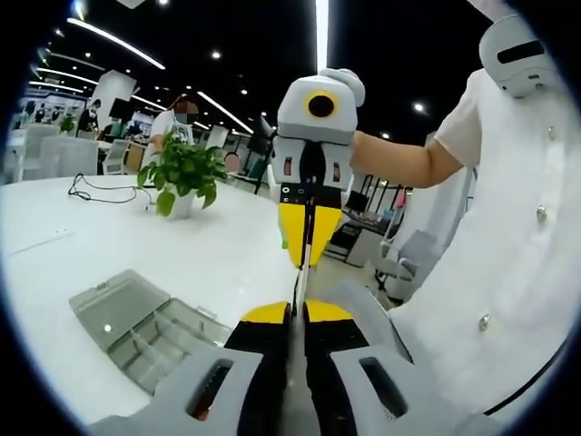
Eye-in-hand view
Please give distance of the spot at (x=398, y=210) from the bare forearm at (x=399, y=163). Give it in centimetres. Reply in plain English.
About 278.7 centimetres, straight-line.
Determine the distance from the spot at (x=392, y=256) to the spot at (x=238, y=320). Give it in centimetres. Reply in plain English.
Roughly 235.3 centimetres in a straight line.
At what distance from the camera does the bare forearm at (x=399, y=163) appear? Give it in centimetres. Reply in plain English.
The depth is 30.3 centimetres.
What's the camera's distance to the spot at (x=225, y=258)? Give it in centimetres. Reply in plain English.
Roughly 51.8 centimetres from the viewpoint.
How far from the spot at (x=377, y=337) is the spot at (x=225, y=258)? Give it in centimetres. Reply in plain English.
About 44.5 centimetres apart.
